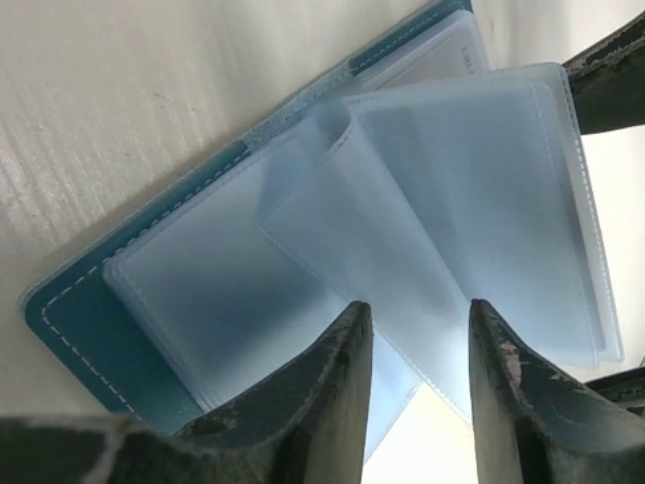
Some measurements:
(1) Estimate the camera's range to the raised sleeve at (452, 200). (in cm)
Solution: That's 14.3 centimetres.
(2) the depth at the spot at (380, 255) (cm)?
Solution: 15.1 centimetres from the camera.
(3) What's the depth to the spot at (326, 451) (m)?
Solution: Around 0.080 metres.
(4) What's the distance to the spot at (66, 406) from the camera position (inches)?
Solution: Approximately 4.9 inches.
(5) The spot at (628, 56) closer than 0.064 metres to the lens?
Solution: no
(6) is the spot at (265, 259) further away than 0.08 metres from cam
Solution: yes
